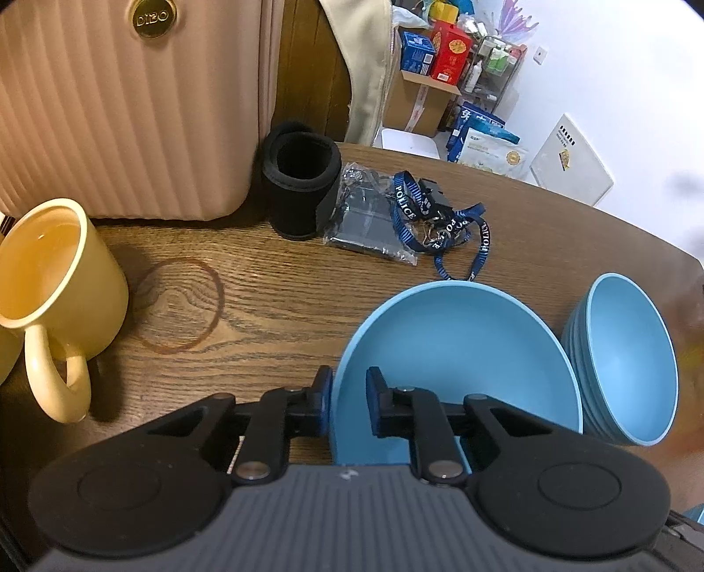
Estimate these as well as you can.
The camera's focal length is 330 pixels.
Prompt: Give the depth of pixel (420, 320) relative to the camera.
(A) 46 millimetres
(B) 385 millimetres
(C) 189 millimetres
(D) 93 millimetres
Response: C

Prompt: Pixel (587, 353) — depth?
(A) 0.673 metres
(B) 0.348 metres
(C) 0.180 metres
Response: C

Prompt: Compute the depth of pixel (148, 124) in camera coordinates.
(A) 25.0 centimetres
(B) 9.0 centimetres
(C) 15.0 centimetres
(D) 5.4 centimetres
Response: C

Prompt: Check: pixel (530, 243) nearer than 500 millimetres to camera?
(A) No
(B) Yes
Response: B

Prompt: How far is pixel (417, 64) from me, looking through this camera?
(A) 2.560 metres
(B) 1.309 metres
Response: B

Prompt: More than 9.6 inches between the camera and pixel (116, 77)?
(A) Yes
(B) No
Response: B

